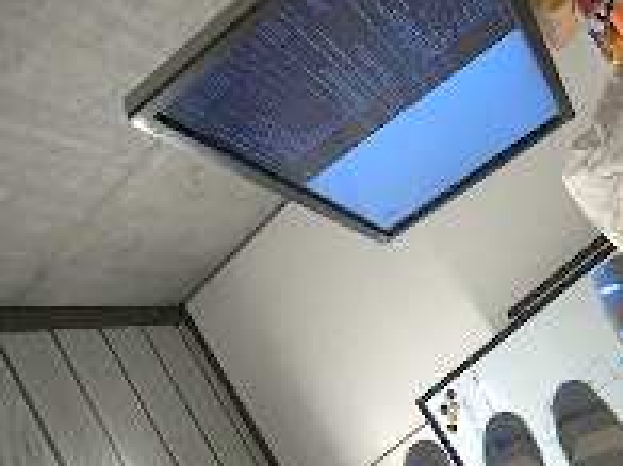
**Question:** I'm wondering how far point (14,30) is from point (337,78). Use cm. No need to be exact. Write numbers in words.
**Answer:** eighty-one centimetres

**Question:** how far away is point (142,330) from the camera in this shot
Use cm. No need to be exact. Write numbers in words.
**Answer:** two hundred forty-two centimetres

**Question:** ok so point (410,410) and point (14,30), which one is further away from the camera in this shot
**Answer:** point (410,410)

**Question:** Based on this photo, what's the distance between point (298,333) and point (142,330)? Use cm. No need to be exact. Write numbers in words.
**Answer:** fifty-three centimetres

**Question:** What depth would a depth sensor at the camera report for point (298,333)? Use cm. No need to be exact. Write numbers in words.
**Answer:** two hundred fifty-one centimetres

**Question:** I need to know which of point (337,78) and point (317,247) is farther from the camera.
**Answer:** point (317,247)

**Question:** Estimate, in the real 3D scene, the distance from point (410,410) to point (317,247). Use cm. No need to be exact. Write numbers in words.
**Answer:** sixty-two centimetres

